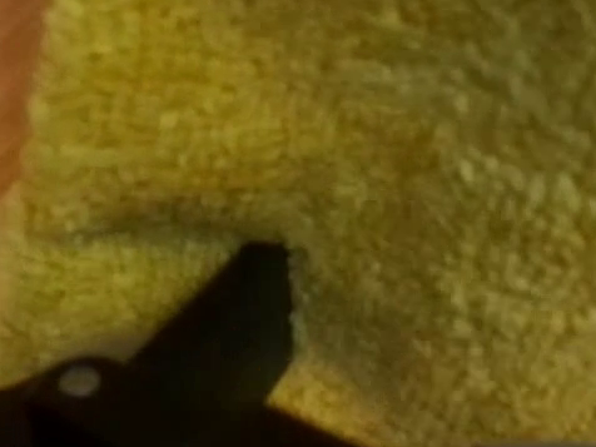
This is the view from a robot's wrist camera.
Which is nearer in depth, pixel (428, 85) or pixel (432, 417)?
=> pixel (428, 85)
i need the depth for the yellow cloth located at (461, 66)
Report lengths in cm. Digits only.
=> 12
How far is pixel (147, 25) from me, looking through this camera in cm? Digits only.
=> 12
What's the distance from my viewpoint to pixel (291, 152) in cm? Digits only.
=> 13
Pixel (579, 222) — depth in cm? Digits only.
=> 12
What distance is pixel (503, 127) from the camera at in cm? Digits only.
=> 12
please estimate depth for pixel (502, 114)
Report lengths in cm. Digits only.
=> 12
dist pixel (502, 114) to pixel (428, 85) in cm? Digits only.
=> 1
